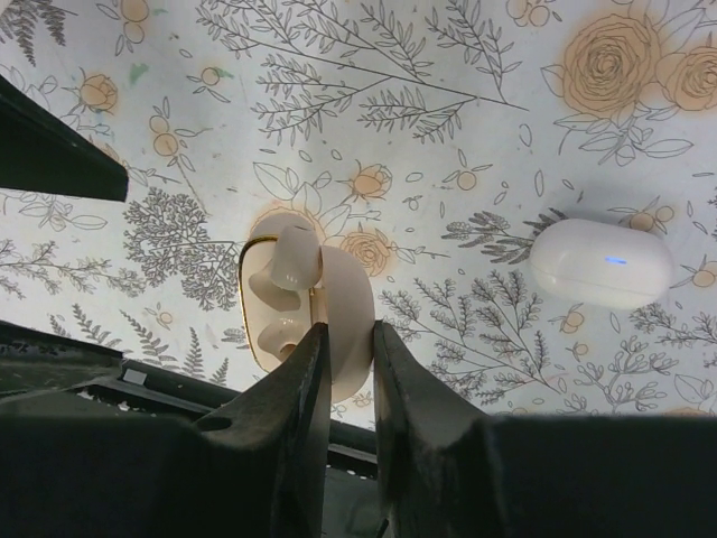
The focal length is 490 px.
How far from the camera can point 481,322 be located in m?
0.27

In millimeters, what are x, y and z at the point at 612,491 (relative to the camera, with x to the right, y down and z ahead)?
(16, 14, 31)

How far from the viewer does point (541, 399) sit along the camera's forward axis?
0.945ft

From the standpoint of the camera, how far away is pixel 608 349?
0.27 m

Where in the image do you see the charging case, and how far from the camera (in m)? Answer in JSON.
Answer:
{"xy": [343, 294], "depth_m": 0.132}

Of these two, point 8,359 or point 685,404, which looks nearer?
point 8,359

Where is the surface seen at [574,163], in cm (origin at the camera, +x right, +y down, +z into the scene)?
(10.3, -5.0, 23.1)

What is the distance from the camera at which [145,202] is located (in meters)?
0.26

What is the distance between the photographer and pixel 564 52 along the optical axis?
21.2 cm

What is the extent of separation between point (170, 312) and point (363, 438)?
0.478 ft

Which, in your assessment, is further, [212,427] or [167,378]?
[167,378]

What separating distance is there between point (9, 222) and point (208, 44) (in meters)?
0.16

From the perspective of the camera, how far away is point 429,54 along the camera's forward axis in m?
0.22

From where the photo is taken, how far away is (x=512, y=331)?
0.888 feet

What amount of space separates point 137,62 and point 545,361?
0.868 feet

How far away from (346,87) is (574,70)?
102 millimetres

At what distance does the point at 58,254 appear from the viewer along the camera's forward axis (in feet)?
0.90

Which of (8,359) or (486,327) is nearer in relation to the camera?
(8,359)
